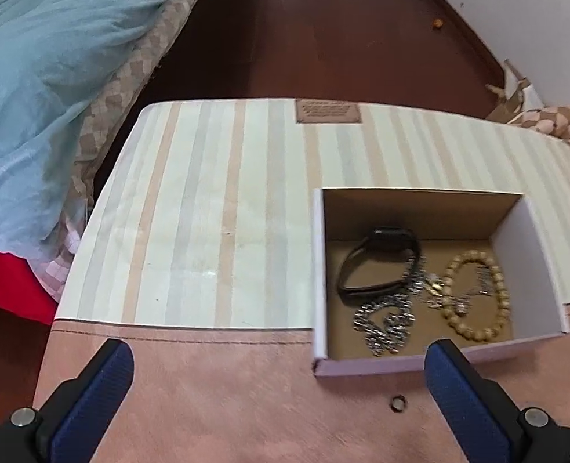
[request] Let me check the distance from the blue duvet @ <13, 64> to point <543, 29>. It may not be in the frame, in which case answer "unknown".
[reply] 135.6 centimeters.
[request] Locate the open white cardboard box with one point. It may not be in the frame, in which case answer "unknown".
[reply] <538, 244>
